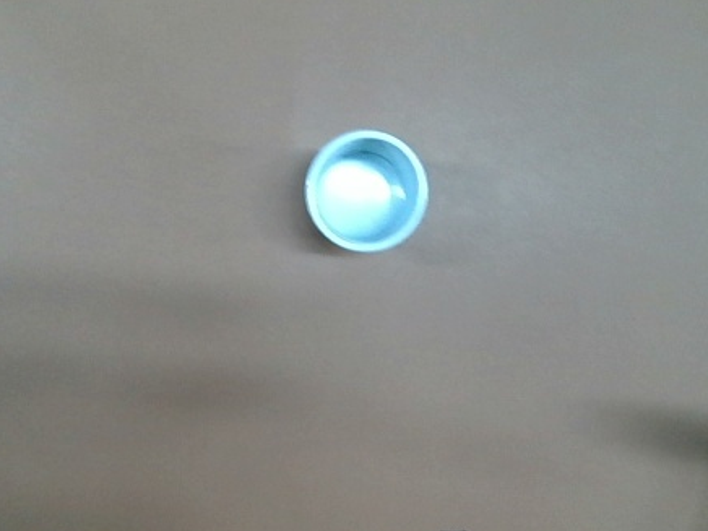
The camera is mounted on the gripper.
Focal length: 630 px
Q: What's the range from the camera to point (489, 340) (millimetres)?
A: Around 592 mm.
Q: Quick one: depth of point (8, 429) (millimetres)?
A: It's 572 mm away.
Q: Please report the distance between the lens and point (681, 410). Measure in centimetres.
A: I'd estimate 60.6 cm.
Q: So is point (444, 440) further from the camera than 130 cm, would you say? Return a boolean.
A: False
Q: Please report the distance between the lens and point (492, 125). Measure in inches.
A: Around 22.9 in.
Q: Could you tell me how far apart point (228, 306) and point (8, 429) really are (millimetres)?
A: Somewhere around 250 mm.
